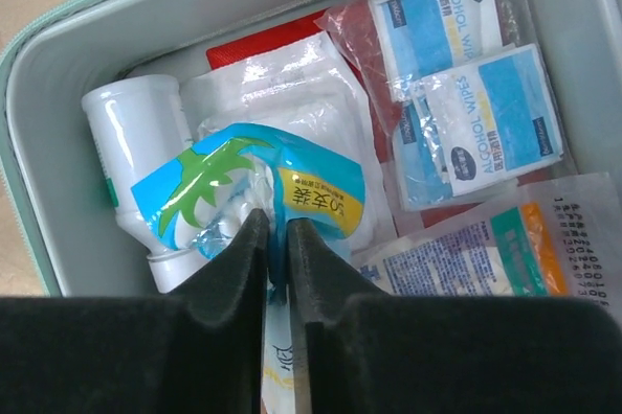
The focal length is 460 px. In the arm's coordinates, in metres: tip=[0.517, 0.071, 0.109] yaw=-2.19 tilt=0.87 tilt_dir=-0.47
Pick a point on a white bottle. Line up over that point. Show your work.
White bottle: pixel (134, 108)
Where the gripper would land: (311, 191)
Error right in the picture ≈ -0.072 m
Error up in the picture ≈ 0.041 m
Picture right, in the arm's axes = (cos(yaw), sin(yaw)) = (cos(-2.19), sin(-2.19)) = (-0.580, -0.814)
Picture up, in the arm's axes = (-sin(yaw), cos(yaw)) = (0.814, -0.580)
Move = error right × picture right + error up × picture up = -0.072 × (-0.580, -0.814) + 0.041 × (0.814, -0.580) = (0.075, 0.035) m
Target = tip + move = (0.517, 0.071) + (0.075, 0.035) = (0.592, 0.106) m
Distance to move = √(0.075² + 0.035²) = 0.083 m
Lined up to begin with (within 0.02 m)? 0.083 ≥ 0.02, so no
